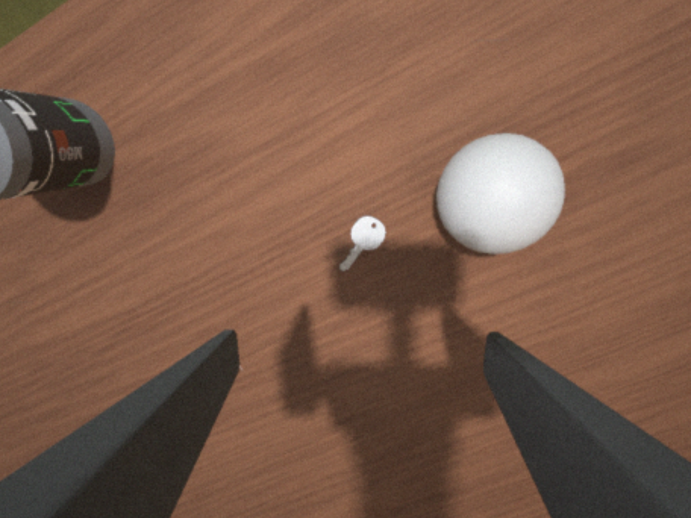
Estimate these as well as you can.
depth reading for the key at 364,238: 25.1 cm
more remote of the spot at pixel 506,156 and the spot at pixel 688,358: The spot at pixel 688,358
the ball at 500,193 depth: 17.9 cm
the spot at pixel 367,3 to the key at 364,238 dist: 13.7 cm
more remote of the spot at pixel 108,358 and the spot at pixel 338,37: The spot at pixel 108,358
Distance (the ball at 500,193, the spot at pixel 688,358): 23.3 cm
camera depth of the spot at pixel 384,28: 21.5 cm
